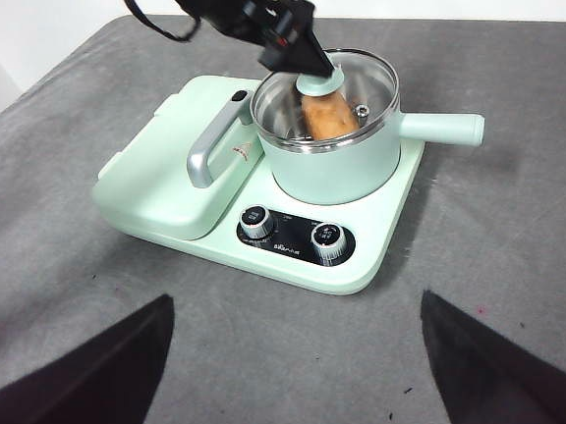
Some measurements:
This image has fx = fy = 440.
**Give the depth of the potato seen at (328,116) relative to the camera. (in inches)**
17.6

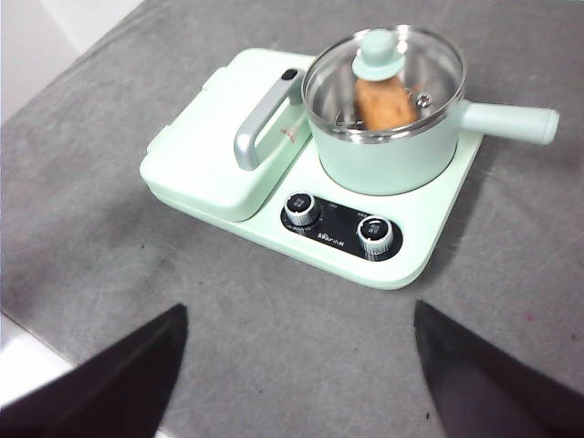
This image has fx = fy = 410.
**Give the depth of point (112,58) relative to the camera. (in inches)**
32.8

